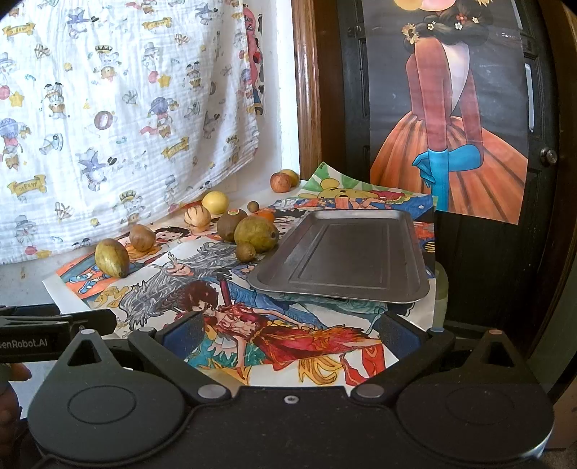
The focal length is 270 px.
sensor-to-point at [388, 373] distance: 2.4 inches
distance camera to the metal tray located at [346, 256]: 14.7 inches
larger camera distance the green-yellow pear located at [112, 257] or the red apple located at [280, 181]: the red apple
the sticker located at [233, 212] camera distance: 17.1 inches
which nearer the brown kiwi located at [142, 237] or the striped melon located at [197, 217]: the brown kiwi
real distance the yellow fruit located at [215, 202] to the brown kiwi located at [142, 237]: 8.4 inches
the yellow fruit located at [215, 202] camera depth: 22.9 inches
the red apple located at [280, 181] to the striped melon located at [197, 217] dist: 13.3 inches
